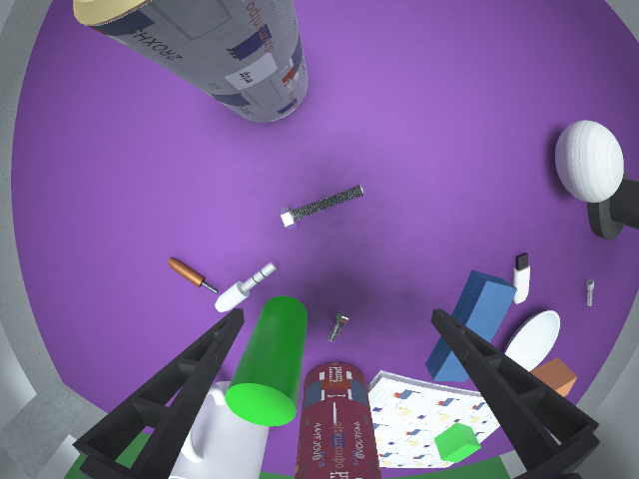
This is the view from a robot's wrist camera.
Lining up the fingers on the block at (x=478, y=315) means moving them 11 cm right and 3 cm down.
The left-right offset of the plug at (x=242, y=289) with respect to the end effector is 6 cm left.
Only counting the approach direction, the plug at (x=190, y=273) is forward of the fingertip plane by 5 cm.
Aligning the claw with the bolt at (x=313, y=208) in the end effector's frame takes 1 cm left and 5 cm up.
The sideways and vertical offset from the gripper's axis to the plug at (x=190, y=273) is 10 cm left and 0 cm up.
